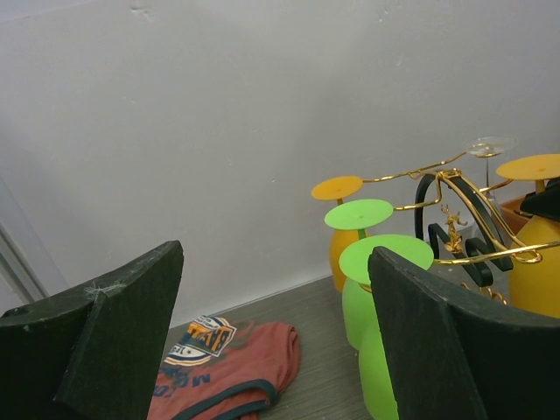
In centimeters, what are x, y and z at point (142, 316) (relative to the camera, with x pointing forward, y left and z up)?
(10.6, 4.3, -3.2)

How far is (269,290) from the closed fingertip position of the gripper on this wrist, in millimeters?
610

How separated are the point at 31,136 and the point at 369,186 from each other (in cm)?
61.0

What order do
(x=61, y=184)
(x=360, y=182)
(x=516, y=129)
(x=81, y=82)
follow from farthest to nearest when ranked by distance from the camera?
1. (x=516, y=129)
2. (x=61, y=184)
3. (x=81, y=82)
4. (x=360, y=182)

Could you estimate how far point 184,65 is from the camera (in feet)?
1.818

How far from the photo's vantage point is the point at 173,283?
13.8cm

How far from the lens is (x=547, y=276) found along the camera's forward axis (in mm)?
379

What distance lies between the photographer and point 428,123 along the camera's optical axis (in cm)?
67.8

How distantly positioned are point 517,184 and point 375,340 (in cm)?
66.8

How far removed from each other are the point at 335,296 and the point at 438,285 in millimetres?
595

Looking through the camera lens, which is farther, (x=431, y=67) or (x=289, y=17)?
(x=431, y=67)

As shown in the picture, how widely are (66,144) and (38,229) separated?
0.166 meters

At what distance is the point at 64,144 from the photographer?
56.0 centimetres

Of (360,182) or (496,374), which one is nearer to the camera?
(496,374)

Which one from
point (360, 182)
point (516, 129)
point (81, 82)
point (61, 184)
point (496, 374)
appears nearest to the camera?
point (496, 374)

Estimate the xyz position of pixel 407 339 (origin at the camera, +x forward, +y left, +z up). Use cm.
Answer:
(10.5, -3.9, -4.0)

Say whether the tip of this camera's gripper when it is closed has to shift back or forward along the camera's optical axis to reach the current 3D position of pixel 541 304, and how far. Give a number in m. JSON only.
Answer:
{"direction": "forward", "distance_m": 0.243}

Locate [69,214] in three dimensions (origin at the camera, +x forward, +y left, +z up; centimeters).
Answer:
(60.3, 37.4, -0.5)

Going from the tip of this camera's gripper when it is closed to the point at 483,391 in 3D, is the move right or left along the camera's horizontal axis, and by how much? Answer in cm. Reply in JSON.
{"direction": "right", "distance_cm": 4.3}

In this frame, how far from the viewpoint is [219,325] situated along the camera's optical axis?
655 millimetres

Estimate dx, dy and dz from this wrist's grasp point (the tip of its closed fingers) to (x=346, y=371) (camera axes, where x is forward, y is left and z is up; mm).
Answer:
(367, -102, -225)

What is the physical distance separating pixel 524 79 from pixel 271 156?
1.761 feet

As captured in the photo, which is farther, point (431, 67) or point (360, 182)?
point (431, 67)

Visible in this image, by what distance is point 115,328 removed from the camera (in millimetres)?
89

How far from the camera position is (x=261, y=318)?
0.670m

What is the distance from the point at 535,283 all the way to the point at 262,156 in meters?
0.449

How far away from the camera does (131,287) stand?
0.098 metres
